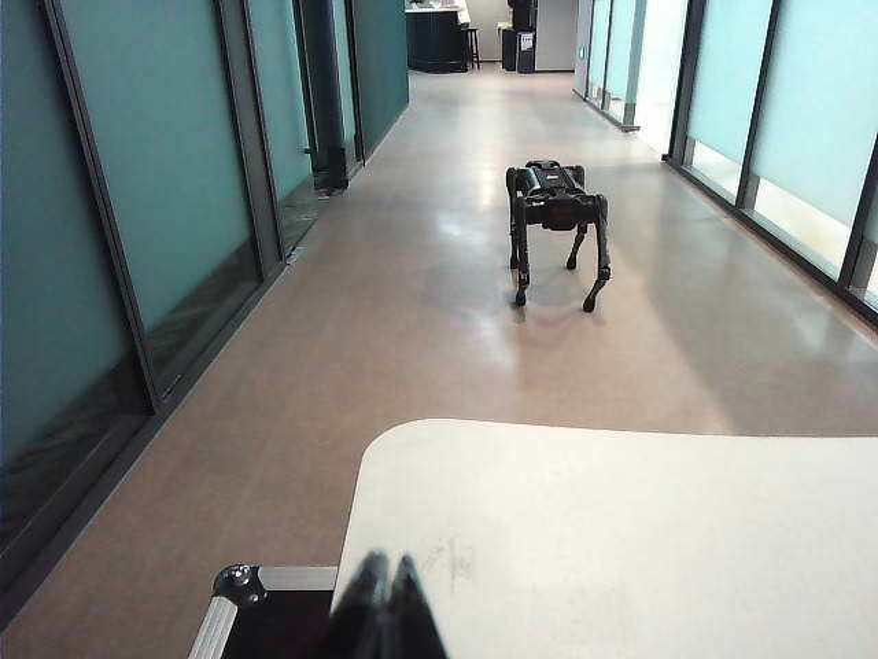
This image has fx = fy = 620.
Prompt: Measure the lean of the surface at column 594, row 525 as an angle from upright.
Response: Roughly 90°

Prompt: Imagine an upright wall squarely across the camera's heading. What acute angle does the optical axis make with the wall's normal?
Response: Roughly 26°

